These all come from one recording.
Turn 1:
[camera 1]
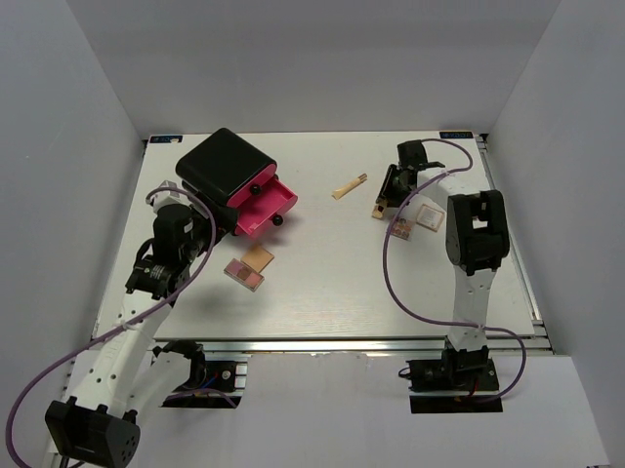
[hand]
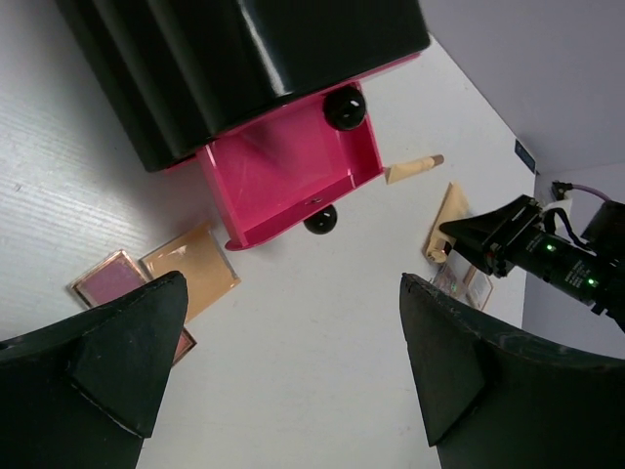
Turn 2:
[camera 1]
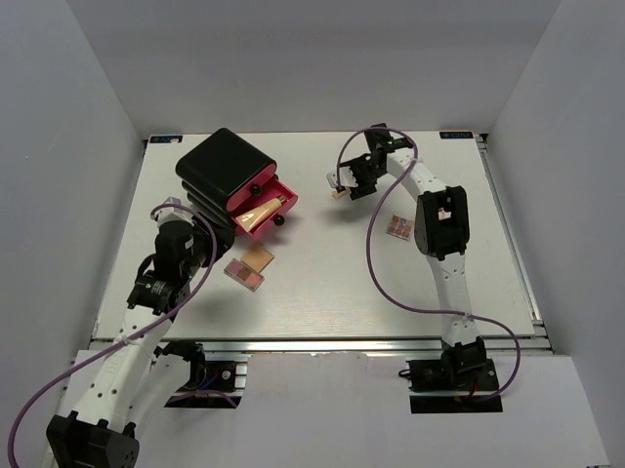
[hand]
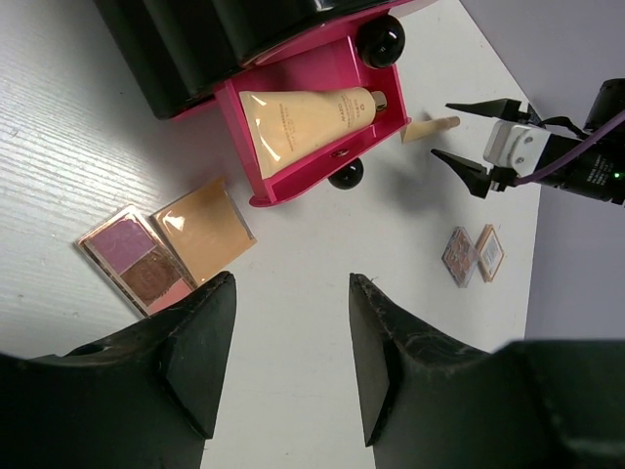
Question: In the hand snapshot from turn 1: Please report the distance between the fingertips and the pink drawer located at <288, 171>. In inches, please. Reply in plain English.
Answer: approx 7.3 inches

